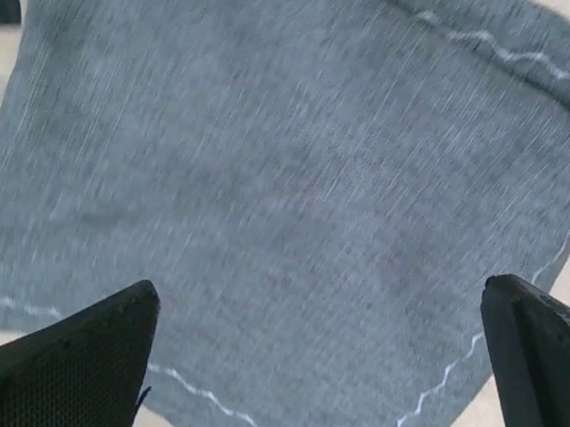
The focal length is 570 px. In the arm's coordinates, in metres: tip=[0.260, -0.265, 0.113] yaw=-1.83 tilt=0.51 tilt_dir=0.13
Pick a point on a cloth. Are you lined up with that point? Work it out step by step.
Cloth: at (301, 138)
Going straight down, the gripper lands at: (387, 173)
Gap right in the picture: about -0.036 m
Gap up in the picture: about 0.013 m
Picture right, in the arm's axes = (cos(yaw), sin(yaw)) = (cos(-1.83), sin(-1.83)) = (-0.256, -0.967)
Picture up, in the arm's axes = (-sin(yaw), cos(yaw)) = (0.967, -0.256)
Move = gap right * picture right + gap up * picture up = -0.036 * (-0.256, -0.967) + 0.013 * (0.967, -0.256) = (0.022, 0.031) m
New position = tip + move = (0.260, -0.265) + (0.022, 0.031) = (0.282, -0.234) m
Length of the move = sqrt(0.022^2 + 0.031^2) = 0.038 m
Lined up (within 0.02 m)? 0.038 >= 0.02, so no
